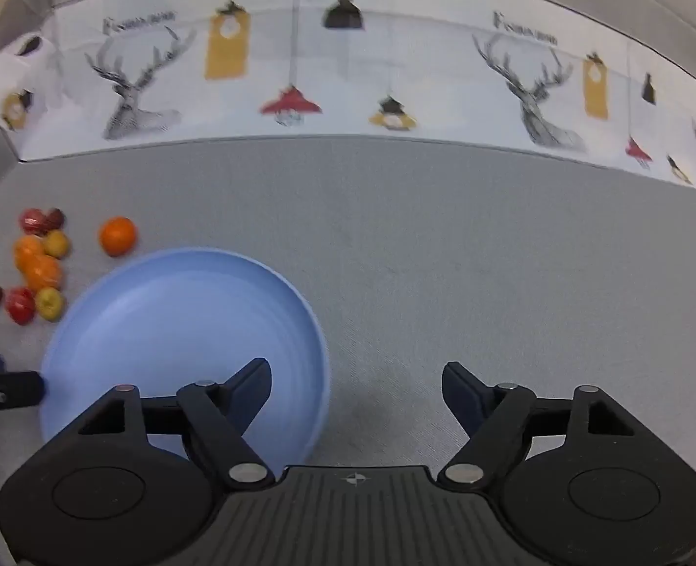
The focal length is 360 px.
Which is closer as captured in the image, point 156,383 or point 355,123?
point 156,383

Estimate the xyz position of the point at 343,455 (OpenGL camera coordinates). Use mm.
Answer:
(-3, -108, -213)

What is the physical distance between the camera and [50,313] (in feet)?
0.779

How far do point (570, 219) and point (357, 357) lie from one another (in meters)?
0.308

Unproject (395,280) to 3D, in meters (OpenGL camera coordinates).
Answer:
(0.039, 0.002, -0.303)

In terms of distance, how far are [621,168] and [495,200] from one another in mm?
335

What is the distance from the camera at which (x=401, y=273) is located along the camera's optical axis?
30.7 cm

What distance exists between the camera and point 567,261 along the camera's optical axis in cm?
33.1

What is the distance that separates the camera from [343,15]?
0.423m

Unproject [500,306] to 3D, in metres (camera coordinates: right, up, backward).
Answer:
(0.128, -0.020, -0.291)

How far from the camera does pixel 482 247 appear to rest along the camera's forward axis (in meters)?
0.333

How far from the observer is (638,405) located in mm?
232

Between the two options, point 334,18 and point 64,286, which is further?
point 334,18

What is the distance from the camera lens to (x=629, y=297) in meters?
0.306

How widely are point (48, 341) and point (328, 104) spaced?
43.4 cm

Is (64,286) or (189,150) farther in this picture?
(189,150)

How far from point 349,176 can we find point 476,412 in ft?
1.070

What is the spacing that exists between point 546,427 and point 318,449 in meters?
0.167

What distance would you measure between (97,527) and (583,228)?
18.31 inches

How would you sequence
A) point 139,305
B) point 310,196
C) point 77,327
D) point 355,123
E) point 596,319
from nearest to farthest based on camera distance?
1. point 77,327
2. point 139,305
3. point 596,319
4. point 310,196
5. point 355,123

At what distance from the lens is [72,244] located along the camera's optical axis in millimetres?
303

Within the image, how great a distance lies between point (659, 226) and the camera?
1.282ft

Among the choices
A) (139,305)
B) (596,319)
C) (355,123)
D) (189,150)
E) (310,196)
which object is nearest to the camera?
(139,305)
